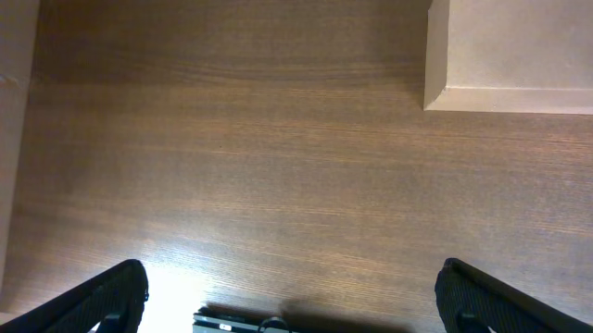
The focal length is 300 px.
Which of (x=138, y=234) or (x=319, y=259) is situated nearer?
(x=319, y=259)

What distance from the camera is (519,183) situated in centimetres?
35.7

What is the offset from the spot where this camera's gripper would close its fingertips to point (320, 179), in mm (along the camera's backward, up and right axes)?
(-306, 17, 31)

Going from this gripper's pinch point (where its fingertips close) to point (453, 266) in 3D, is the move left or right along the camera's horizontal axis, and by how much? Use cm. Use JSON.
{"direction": "right", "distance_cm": 4.6}

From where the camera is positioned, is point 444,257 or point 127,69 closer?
point 444,257

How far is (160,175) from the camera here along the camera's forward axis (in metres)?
0.447

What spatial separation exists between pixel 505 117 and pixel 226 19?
0.402m

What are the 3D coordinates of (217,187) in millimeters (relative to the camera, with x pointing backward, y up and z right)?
(-428, -28, -114)

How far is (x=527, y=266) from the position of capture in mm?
349

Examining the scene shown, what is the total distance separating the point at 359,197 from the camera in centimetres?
39.1

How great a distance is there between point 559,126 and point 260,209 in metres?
0.381

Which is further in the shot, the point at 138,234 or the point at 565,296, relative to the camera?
the point at 138,234

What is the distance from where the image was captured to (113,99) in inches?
18.64

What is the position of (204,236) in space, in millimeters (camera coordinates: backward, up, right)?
(-427, -98, -133)

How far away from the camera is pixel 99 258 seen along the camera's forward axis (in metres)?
0.456

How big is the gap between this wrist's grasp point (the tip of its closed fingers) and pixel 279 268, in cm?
32.6

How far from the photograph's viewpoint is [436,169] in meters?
0.375

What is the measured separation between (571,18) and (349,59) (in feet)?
0.732

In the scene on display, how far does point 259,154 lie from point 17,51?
1.474 ft

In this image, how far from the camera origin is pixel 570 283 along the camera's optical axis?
1.115 ft

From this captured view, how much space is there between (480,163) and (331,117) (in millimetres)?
194

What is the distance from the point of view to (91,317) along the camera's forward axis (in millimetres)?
70

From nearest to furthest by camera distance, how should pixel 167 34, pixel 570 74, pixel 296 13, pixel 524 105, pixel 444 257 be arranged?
pixel 570 74
pixel 524 105
pixel 444 257
pixel 296 13
pixel 167 34

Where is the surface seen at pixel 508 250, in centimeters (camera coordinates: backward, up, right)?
(-35.4, -9.8, 25.0)

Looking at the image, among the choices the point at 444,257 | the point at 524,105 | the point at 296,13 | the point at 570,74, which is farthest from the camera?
the point at 296,13

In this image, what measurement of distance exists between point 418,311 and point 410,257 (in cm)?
6.5

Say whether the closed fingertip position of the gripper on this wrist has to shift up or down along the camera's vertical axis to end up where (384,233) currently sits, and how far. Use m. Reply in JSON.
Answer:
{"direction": "down", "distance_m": 0.050}
